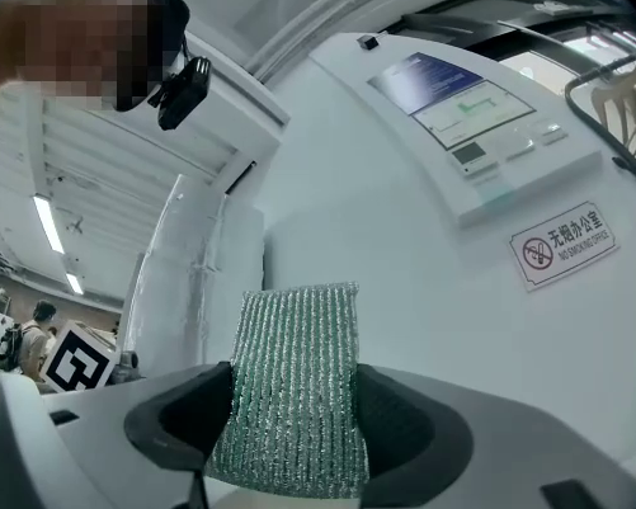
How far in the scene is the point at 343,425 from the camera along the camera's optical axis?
0.223 ft

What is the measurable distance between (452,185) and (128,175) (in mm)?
2274

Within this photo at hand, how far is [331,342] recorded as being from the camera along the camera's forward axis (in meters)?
0.09

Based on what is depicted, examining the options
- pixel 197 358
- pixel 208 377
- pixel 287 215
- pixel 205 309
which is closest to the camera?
pixel 208 377

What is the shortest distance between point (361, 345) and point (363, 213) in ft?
1.17

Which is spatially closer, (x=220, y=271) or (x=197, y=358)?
(x=197, y=358)

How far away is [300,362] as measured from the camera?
8.8 cm

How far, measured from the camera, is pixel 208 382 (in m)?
0.06

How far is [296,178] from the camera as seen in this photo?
2.811 feet

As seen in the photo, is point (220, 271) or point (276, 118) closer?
point (220, 271)

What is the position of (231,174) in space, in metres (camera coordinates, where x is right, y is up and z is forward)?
(-0.668, 0.650, 1.377)

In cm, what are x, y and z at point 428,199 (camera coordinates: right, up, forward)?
(27.5, 13.7, 44.9)

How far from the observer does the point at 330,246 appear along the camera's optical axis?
584 millimetres

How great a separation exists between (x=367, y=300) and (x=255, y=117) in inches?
48.71

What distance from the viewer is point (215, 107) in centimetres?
87.0

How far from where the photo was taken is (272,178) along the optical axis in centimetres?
102.2

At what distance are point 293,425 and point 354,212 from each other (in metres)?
0.56
